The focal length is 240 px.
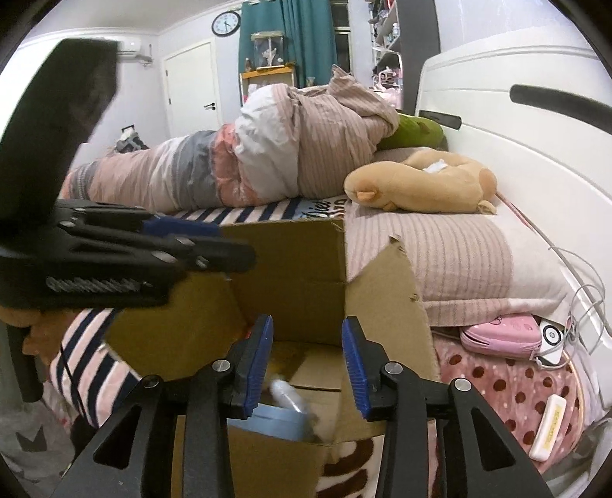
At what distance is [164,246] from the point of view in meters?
0.089

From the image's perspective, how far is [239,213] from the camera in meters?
0.677

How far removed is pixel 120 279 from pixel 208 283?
0.173 meters

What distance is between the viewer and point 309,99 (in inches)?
22.41

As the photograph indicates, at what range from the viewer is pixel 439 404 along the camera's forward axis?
58mm

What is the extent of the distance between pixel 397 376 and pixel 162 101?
13.103 feet

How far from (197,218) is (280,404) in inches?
24.10

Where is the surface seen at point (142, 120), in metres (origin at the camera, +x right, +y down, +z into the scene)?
(-2.185, -1.770, 2.302)

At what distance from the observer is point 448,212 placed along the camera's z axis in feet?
1.287

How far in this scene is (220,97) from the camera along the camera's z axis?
2611 mm

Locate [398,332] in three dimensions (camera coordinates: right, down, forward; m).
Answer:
(0.055, 0.049, 0.128)

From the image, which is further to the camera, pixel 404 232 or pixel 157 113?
pixel 157 113

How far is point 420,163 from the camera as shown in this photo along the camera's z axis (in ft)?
1.731

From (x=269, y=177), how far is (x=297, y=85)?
2.453 metres

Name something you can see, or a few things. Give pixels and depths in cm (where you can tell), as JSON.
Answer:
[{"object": "white headboard", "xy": [518, 123]}, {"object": "open cardboard box", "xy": [304, 256], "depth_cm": 22.2}, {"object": "dotted blanket", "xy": [498, 384]}, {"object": "tan plush toy", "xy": [421, 186], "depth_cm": 39.6}, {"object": "pink case", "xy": [498, 338], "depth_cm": 21.6}, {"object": "rolled quilt", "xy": [235, 167], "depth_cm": 65.4}]

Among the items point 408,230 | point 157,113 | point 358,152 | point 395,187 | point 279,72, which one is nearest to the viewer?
point 408,230

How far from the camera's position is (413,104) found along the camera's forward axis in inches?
44.66

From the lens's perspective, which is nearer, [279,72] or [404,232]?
[404,232]
